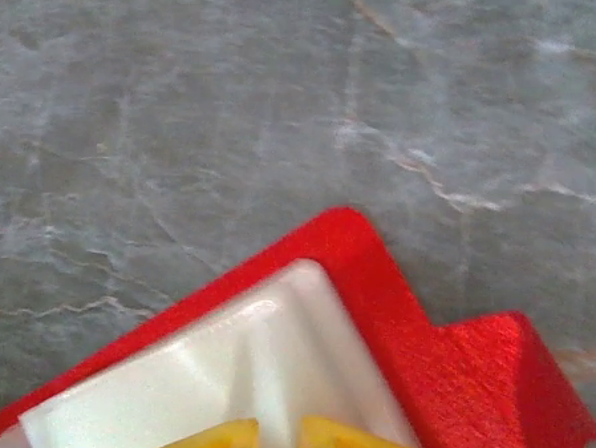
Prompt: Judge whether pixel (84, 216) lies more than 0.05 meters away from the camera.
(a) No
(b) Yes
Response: (b)

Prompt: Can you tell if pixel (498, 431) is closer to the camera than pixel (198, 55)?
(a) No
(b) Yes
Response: (b)

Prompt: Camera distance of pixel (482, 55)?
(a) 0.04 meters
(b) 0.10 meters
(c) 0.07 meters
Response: (b)

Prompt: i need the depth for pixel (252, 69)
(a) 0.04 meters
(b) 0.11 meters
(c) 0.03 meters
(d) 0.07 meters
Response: (b)

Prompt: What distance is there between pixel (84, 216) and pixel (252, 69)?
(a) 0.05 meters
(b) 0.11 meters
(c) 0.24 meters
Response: (a)

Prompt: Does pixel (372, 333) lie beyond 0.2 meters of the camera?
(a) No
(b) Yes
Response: (a)

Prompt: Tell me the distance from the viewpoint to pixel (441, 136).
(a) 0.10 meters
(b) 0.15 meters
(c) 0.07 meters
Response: (a)

